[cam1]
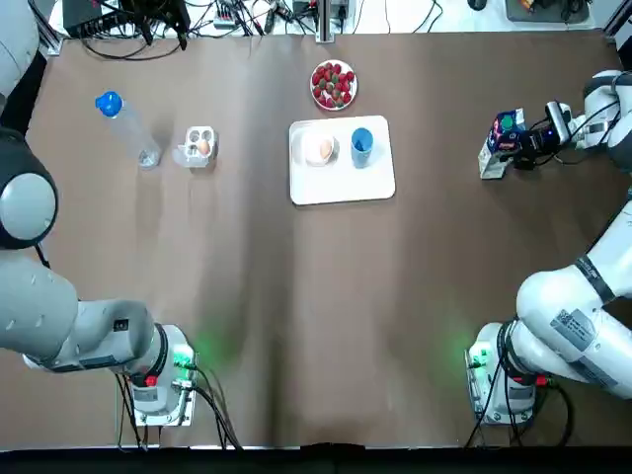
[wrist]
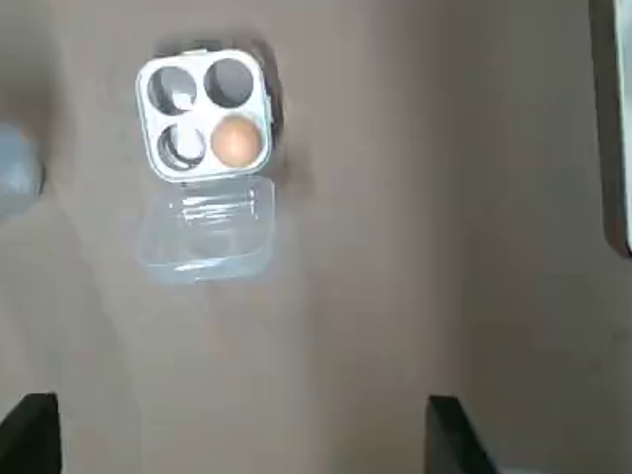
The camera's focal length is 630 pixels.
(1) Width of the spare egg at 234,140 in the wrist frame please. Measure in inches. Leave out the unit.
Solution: 1.5
